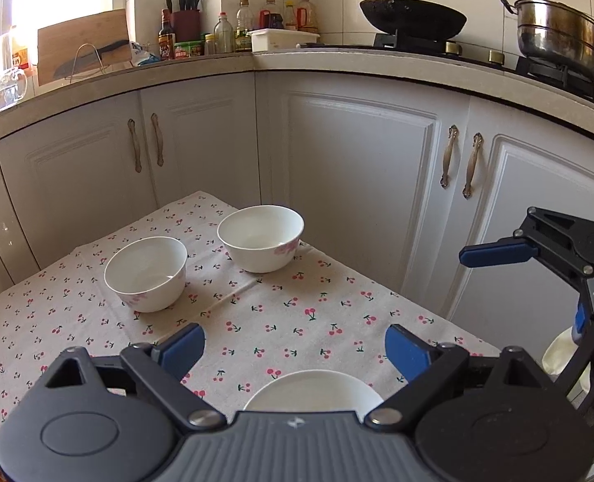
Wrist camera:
Tell me the distance from the viewpoint to the counter at x=133, y=76. I need it in cm. No need to be exact. Tell me briefly.
Approximately 55 cm.
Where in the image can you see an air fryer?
I don't see an air fryer.
